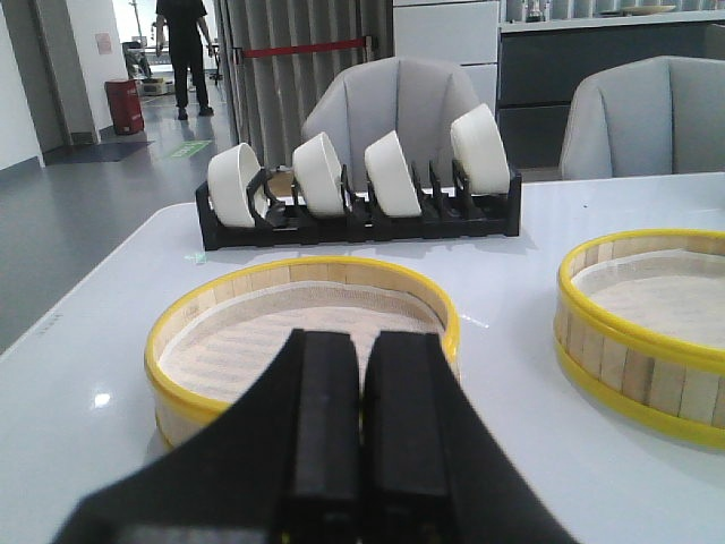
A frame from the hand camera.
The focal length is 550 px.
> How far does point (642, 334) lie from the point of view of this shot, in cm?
35.4 cm
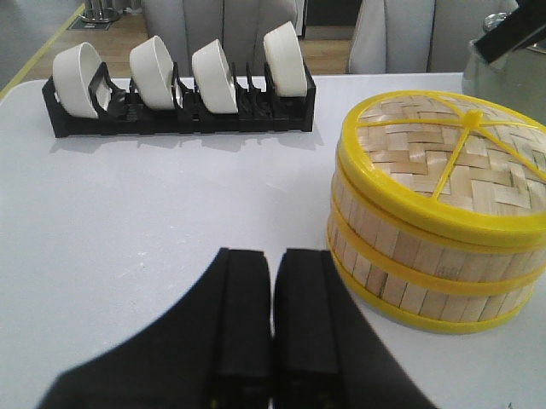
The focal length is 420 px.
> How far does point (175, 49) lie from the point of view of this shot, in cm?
121.7 cm
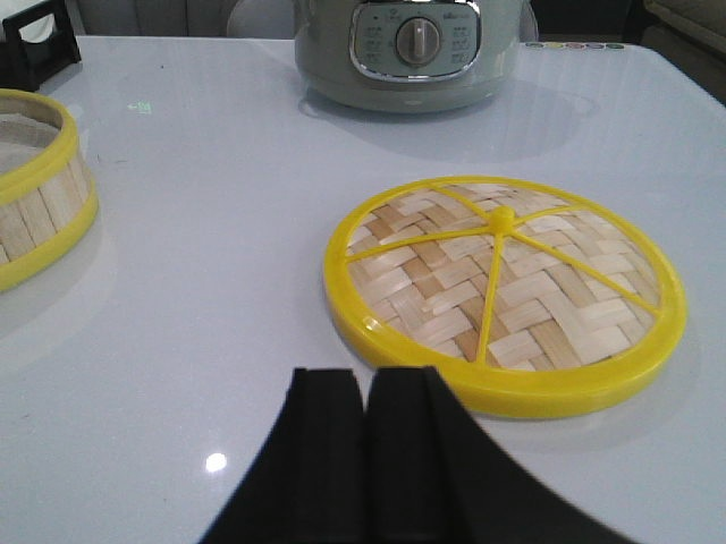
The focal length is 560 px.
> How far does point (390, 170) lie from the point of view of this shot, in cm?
49.8 cm
